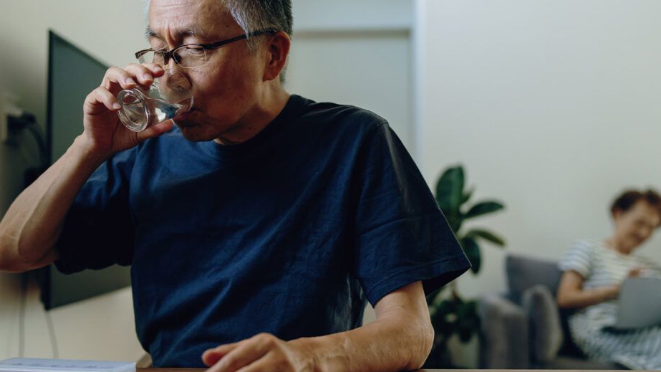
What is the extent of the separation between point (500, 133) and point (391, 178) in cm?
357

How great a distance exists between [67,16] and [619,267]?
2.86 m

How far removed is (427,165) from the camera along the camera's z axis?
184 inches

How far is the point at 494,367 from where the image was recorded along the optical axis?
3.67 meters

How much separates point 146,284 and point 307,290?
0.30 metres

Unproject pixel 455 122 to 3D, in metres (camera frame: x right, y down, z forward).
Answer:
(0.76, -0.38, 4.70)

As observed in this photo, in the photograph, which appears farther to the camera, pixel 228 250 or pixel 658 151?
pixel 658 151

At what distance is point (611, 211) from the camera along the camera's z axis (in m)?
4.25

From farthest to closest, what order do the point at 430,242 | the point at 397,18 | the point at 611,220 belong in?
the point at 397,18 > the point at 611,220 > the point at 430,242

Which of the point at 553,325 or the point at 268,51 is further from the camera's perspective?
the point at 553,325

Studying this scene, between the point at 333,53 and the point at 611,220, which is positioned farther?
the point at 333,53

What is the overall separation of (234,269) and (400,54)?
14.8 feet

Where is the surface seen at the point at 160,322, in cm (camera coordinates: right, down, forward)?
(-29, 24, 131)

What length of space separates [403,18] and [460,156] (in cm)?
131

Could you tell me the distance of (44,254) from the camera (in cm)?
137

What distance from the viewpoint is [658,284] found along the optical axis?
138 inches

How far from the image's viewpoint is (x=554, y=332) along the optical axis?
11.9 ft

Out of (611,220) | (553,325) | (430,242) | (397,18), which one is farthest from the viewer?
(397,18)

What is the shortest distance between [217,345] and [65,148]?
136 centimetres

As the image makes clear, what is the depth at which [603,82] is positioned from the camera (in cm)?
469

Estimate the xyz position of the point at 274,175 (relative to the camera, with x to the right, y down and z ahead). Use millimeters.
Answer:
(-98, -18, 1331)

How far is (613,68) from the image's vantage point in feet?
15.4

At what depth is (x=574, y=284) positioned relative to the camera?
381 centimetres
